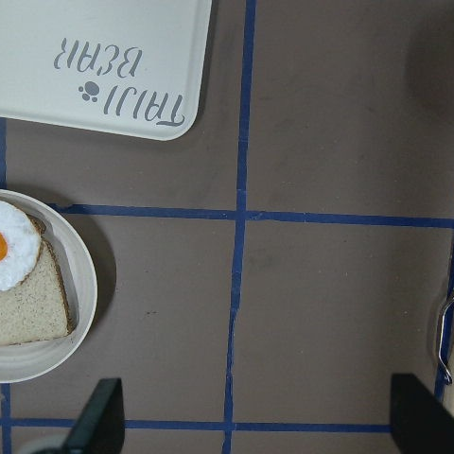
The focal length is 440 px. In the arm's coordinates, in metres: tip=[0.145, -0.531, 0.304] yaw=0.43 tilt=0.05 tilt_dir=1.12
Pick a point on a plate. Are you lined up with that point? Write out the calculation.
Plate: pixel (83, 285)
Spot straight below the gripper: (221, 259)
Gap right in the picture ≈ -0.143 m
Gap up in the picture ≈ -0.022 m
Picture right, in the arm's axes = (cos(yaw), sin(yaw)) = (cos(0.43), sin(0.43)) = (0.909, 0.417)
Picture up, in the arm's axes = (-sin(yaw), cos(yaw)) = (-0.417, 0.909)
Move = gap right × picture right + gap up × picture up = -0.143 × (0.909, 0.417) + (-0.022) × (-0.417, 0.909) = (-0.121, -0.080) m
New position = tip + move = (0.145, -0.531) + (-0.121, -0.080) = (0.024, -0.611) m
Length of the move = √((-0.121)² + (-0.080)²) = 0.145 m
Lined up (within 0.02 m)? 0.145 ≥ 0.02, so no
